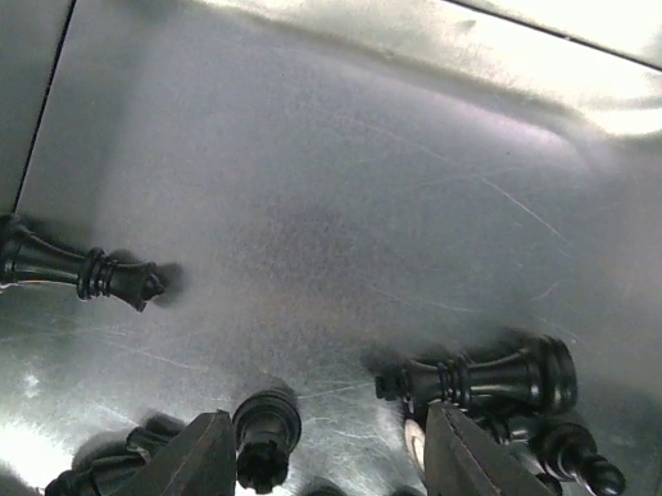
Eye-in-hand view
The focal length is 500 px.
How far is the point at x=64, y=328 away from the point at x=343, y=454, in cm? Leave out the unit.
7.8
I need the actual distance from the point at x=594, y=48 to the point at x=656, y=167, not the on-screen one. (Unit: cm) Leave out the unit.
3.7
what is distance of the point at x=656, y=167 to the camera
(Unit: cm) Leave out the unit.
13.8
